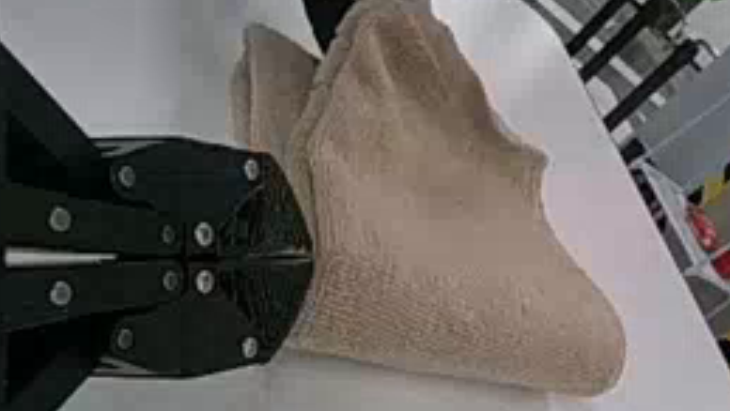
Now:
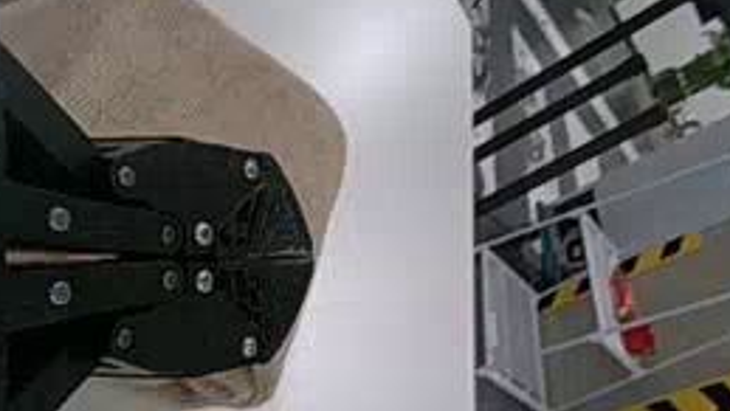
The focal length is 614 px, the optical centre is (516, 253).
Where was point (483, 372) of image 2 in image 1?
hidden
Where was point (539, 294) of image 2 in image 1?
hidden
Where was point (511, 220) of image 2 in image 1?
hidden
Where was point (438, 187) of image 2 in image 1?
[613, 175]
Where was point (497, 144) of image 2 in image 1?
hidden
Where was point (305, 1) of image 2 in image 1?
[487, 64]
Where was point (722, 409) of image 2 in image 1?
out of view
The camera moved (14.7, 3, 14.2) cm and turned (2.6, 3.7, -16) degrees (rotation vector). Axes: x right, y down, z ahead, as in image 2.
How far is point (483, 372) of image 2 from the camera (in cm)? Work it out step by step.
Match in image 1: hidden, so can't triangulate
Depth ≈ 197.1 cm
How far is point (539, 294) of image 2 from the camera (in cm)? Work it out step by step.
Match in image 1: hidden, so can't triangulate
Depth ≈ 263.4 cm
